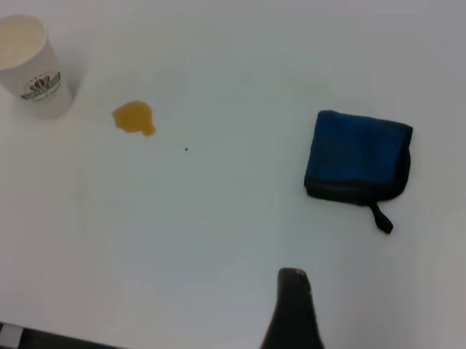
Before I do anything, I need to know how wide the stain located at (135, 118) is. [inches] Approx. 2.0 in
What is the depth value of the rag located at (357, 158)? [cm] Approx. 52.0 cm
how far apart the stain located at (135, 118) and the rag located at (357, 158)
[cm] Approx. 29.2 cm
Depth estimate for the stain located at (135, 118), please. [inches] Approx. 23.5 in
